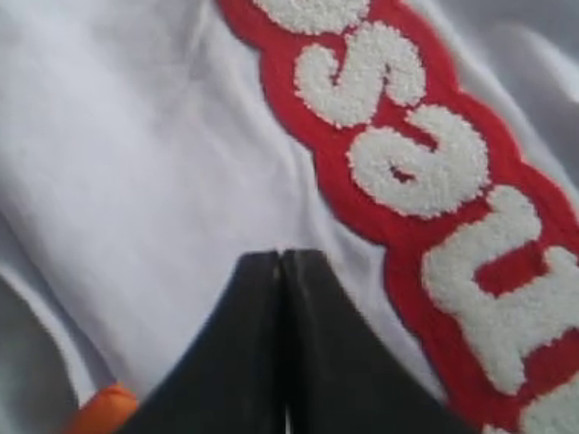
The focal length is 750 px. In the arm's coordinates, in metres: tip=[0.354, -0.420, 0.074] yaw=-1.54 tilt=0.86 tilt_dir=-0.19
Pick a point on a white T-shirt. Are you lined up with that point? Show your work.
White T-shirt: at (481, 93)
Going straight down, the gripper lands at: (191, 382)
Gap right in the picture ≈ 0.096 m
Gap up in the picture ≈ 0.096 m
Picture right, in the arm's axes = (cos(yaw), sin(yaw)) = (cos(-1.54), sin(-1.54)) = (0.031, -1.000)
Picture up, in the arm's axes = (-sin(yaw), cos(yaw)) = (1.000, 0.031)
Move = gap right × picture right + gap up × picture up = 0.096 × (0.031, -1.000) + 0.096 × (1.000, 0.031) = (0.099, -0.093) m
Target = tip + move = (0.354, -0.420) + (0.099, -0.093) = (0.453, -0.513) m
Distance to move = √(0.099² + (-0.093)²) = 0.136 m
Lined up (within 0.02 m)? 0.136 ≥ 0.02, so no
